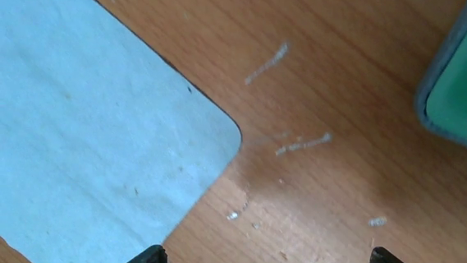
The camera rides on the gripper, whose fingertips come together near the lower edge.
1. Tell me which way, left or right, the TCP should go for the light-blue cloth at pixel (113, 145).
Left.
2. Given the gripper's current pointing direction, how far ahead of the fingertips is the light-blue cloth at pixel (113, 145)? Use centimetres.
Roughly 4.7 centimetres.
